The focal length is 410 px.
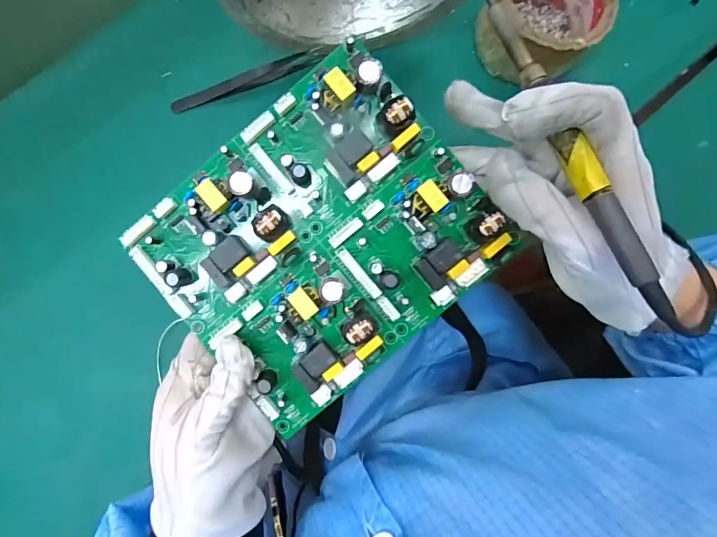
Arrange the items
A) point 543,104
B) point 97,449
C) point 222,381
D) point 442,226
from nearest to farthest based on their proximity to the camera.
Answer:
point 543,104 → point 222,381 → point 442,226 → point 97,449

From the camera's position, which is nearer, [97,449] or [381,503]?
[381,503]

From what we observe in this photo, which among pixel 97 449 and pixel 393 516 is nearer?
pixel 393 516

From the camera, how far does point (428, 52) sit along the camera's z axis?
1.169 ft

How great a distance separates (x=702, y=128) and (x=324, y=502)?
1.432 feet

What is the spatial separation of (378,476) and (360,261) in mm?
136

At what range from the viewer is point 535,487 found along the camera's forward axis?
21.2cm

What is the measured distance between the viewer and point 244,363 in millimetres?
237

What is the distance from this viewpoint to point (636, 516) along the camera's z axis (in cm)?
18.3

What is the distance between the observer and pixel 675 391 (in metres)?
0.229

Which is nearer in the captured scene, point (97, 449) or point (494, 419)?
point (494, 419)

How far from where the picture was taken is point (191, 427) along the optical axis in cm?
21.8

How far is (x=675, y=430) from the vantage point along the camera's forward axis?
0.218 m

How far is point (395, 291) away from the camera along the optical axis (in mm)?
260

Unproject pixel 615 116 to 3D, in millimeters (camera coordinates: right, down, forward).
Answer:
(119, -71, 204)

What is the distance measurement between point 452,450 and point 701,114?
36.7 cm

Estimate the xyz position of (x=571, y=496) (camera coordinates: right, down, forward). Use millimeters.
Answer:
(98, 107, 201)

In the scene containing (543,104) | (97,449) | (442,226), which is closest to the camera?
(543,104)

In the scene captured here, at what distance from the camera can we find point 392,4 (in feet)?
1.061

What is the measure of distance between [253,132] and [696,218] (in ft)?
1.252

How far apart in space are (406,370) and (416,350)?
0.086 ft

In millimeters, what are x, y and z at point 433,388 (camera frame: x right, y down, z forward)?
(71, 118, 415)
